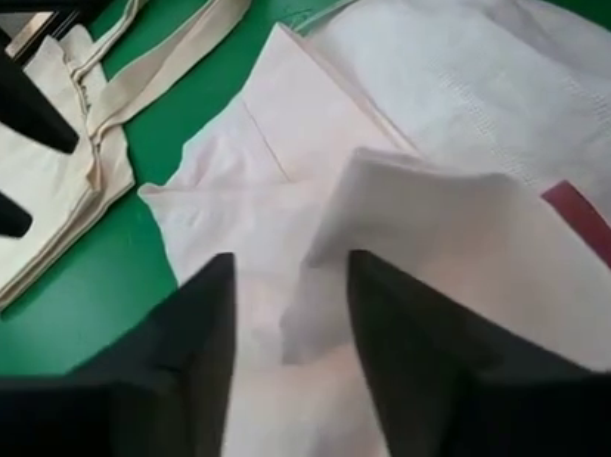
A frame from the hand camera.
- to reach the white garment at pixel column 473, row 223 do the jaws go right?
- Yes
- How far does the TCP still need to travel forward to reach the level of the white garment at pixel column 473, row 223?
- 0.7 in or so.
